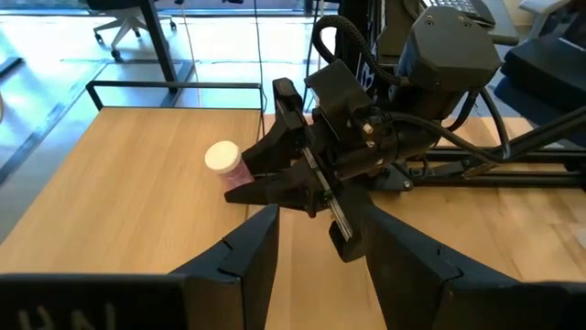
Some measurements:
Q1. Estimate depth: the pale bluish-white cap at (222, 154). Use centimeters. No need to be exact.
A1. 23

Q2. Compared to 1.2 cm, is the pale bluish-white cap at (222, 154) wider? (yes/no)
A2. Yes

